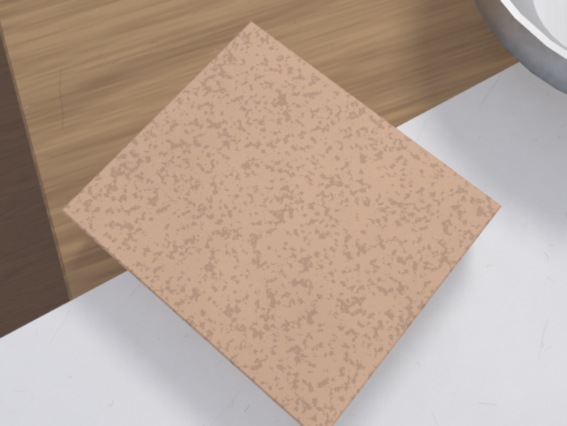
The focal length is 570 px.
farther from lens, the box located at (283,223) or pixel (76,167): pixel (76,167)
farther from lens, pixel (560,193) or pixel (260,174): pixel (560,193)
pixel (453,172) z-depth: 9 inches
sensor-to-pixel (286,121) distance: 9 inches
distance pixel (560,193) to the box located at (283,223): 5 inches
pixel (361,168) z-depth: 9 inches
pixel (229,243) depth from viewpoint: 8 inches
